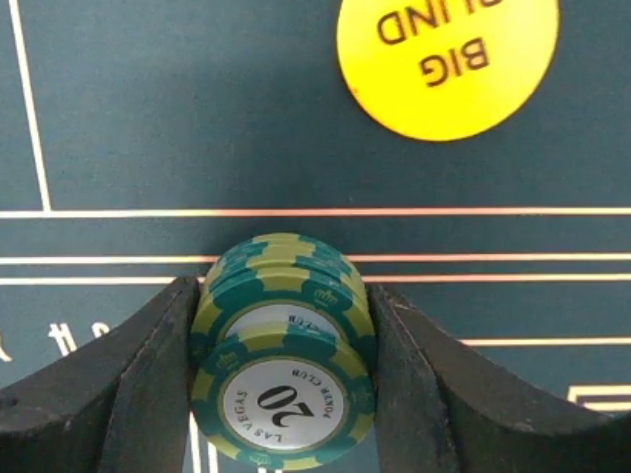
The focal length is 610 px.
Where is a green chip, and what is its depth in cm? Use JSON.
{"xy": [284, 400], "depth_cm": 12.3}
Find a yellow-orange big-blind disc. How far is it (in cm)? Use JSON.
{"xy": [446, 29], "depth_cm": 13.6}
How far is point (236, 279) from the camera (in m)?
0.12
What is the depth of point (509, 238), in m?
0.16
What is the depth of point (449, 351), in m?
0.10
